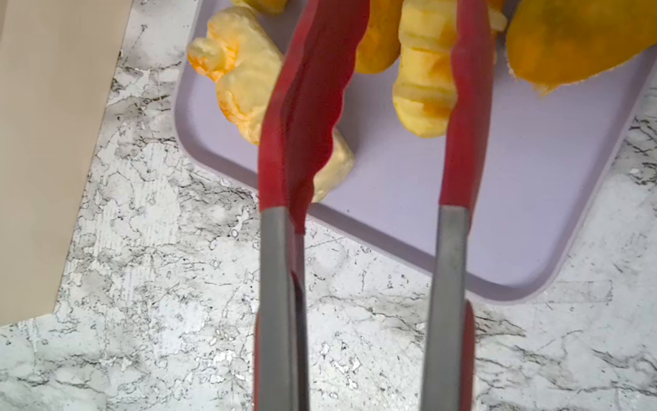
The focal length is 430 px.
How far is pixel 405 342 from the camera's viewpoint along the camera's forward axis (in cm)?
28.0

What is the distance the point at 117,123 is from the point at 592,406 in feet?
1.229

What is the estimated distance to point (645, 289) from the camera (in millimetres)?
236

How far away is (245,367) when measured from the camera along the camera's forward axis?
1.035 feet

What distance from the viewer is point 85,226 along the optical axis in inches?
13.88

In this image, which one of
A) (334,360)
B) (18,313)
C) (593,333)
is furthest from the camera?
(18,313)

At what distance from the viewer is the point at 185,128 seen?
31.4 centimetres

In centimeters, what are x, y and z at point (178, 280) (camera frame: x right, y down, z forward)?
(-11.1, 5.4, 32.9)

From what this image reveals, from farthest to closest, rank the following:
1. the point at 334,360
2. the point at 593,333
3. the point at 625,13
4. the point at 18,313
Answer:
the point at 18,313 → the point at 334,360 → the point at 593,333 → the point at 625,13

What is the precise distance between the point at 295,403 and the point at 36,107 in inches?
12.18

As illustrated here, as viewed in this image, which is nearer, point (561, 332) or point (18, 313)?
point (561, 332)

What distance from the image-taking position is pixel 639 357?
0.780 ft

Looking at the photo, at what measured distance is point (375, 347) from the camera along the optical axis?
0.939 feet

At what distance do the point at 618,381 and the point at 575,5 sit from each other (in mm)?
201

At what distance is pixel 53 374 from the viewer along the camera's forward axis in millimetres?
368

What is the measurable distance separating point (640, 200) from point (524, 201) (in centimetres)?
6.5

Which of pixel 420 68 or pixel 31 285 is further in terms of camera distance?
pixel 31 285

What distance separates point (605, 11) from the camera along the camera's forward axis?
19.3 cm

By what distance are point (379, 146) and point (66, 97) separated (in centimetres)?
22.2

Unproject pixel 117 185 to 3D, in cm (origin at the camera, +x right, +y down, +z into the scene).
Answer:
(-15.8, -1.3, 34.2)

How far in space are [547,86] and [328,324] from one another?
192mm

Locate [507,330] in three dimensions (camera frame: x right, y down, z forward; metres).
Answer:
(0.115, 0.074, 0.260)
